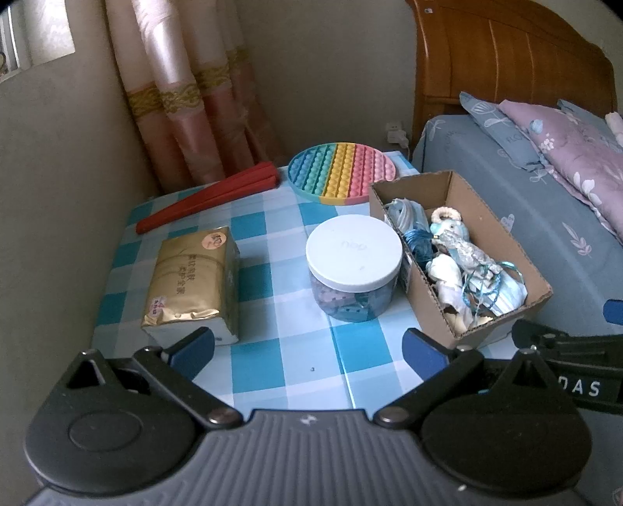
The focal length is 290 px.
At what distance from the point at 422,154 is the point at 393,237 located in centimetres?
92.4

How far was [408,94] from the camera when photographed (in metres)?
1.04

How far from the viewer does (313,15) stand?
0.78 metres

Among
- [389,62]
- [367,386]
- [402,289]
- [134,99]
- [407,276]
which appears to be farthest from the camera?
[389,62]

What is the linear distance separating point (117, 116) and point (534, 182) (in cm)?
106.3

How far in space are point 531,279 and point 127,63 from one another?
0.77 meters

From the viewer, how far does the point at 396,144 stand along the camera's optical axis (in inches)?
47.98

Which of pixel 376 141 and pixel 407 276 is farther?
pixel 376 141

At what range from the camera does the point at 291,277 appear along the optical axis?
13.92 inches

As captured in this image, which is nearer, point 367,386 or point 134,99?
point 367,386

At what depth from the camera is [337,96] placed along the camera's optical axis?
1033mm

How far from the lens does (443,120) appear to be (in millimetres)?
898

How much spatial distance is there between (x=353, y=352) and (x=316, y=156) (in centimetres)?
38.3

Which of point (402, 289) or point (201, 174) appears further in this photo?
point (201, 174)

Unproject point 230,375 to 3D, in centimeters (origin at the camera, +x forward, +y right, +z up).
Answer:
(27.4, -8.0, -11.9)

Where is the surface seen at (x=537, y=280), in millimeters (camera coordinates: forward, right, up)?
(232, 237, -22)

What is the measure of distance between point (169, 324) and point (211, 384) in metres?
0.07

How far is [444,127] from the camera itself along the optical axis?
2.881ft

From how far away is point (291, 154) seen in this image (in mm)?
1201

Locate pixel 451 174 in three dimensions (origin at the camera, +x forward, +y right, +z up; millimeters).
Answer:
(363, 201, 120)

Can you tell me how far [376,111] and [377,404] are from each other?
3.836ft

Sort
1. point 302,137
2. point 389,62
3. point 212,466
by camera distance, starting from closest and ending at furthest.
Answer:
point 212,466, point 389,62, point 302,137

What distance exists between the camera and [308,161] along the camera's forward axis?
1.692ft
